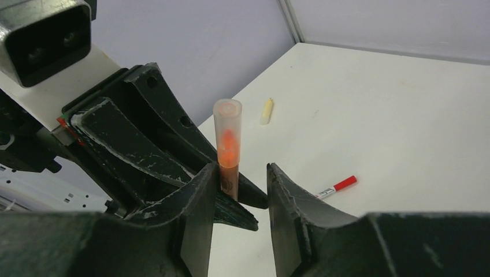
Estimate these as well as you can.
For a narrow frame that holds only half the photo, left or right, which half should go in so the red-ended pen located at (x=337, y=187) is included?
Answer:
right
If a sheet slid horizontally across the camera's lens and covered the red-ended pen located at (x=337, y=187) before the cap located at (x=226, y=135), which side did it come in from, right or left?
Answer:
right
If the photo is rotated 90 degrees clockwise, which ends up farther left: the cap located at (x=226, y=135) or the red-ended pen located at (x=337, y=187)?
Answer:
the red-ended pen
